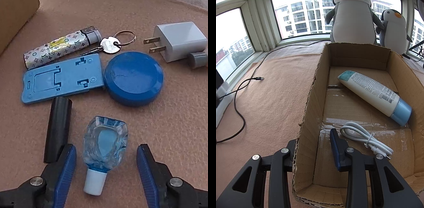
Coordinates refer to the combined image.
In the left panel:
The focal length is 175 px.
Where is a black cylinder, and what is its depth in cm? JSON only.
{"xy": [58, 129], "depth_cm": 12.3}
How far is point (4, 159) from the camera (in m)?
0.128
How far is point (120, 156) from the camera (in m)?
0.113
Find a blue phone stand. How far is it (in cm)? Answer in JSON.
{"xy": [60, 80], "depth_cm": 15.0}
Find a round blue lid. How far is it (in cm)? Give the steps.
Location: (134, 78)
Opposite edges: (104, 79), (163, 79)
Size in the image = 163 − 104 = 59 px
True size ≈ 4.9 cm
Depth = focal length × true size ÷ size in the image = 175 × 4.9 ÷ 59 = 14.5 cm
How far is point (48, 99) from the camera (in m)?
0.147
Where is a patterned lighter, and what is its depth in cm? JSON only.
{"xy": [59, 48], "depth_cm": 16.2}
